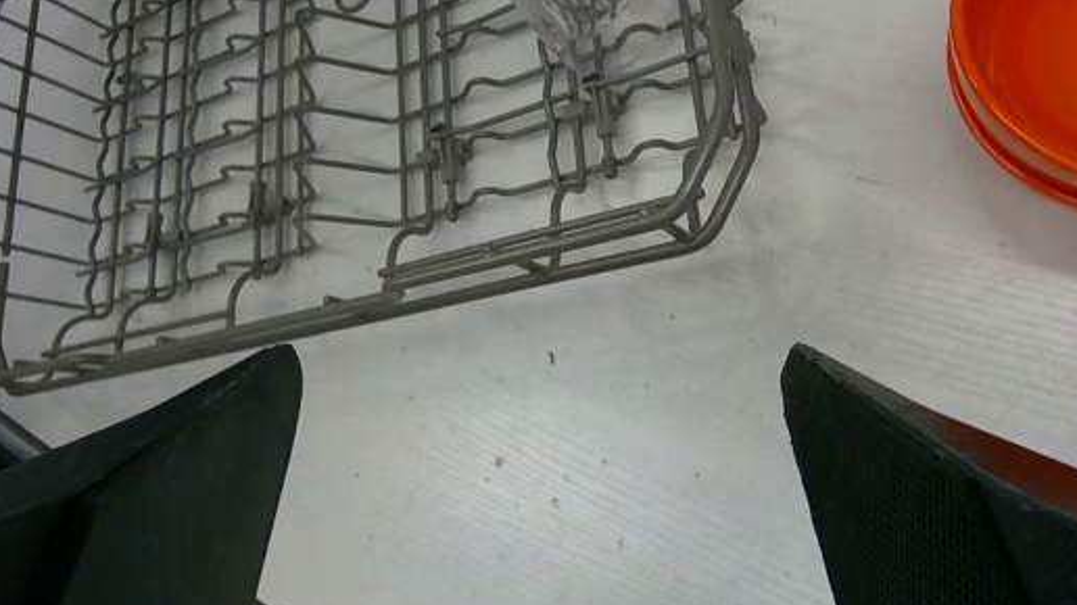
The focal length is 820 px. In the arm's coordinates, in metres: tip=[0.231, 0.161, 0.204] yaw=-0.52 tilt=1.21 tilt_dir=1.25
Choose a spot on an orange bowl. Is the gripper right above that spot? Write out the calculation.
Orange bowl: pixel (1071, 42)
Spot straight below the gripper: (779, 413)
Error right in the picture ≈ 0.109 m
Error up in the picture ≈ 0.105 m
Picture right, in the arm's axes = (cos(yaw), sin(yaw)) = (cos(-0.52), sin(-0.52)) = (0.868, -0.497)
Picture up, in the arm's axes = (-sin(yaw), cos(yaw)) = (0.497, 0.868)
Move = error right × picture right + error up × picture up = 0.109 × (0.868, -0.497) + 0.105 × (0.497, 0.868) = (0.147, 0.037) m
New position = tip + move = (0.231, 0.161) + (0.147, 0.037) = (0.378, 0.198) m
Length of the move = √(0.147² + 0.037²) = 0.152 m
Lined up (within 0.02 m)? 0.152 ≥ 0.02, so no
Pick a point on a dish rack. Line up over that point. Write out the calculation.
Dish rack: pixel (278, 124)
Spot straight below the gripper: (779, 413)
Error right in the picture ≈ -0.264 m
Error up in the picture ≈ 0.171 m
Picture right, in the arm's axes = (cos(yaw), sin(yaw)) = (cos(-0.52), sin(-0.52)) = (0.868, -0.497)
Picture up, in the arm's axes = (-sin(yaw), cos(yaw)) = (0.497, 0.868)
Move = error right × picture right + error up × picture up = -0.264 × (0.868, -0.497) + 0.171 × (0.497, 0.868) = (-0.144, 0.280) m
New position = tip + move = (0.231, 0.161) + (-0.144, 0.280) = (0.087, 0.441) m
Length of the move = √((-0.144)² + 0.280²) = 0.315 m
Lined up before the move (within 0.02 m)? 0.315 ≥ 0.02, so no
